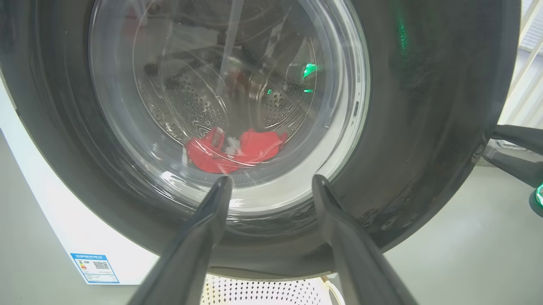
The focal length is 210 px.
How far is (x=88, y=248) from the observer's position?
36.8 cm

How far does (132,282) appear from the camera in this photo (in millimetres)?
433

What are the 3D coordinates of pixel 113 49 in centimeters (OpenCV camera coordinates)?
(-19.0, -12.0, 23.9)

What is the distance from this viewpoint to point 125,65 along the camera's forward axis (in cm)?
25.8

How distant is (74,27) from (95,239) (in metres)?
0.349

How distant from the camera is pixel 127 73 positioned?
264 millimetres

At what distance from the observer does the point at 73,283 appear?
0.440 meters

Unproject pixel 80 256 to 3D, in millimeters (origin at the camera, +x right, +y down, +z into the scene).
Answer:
(-371, 210, 378)

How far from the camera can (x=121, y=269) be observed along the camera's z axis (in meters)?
0.408

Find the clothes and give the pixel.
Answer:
[241, 152]

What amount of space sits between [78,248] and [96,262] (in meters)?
0.049

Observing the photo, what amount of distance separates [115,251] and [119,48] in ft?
1.197

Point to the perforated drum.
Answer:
[191,101]

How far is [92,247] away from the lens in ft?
1.204

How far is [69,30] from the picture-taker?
0.655 ft
